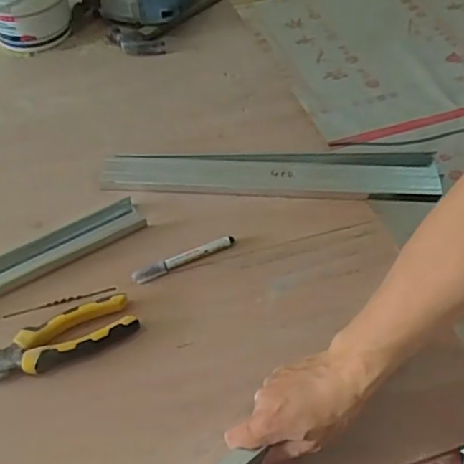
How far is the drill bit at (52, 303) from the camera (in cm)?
68.3
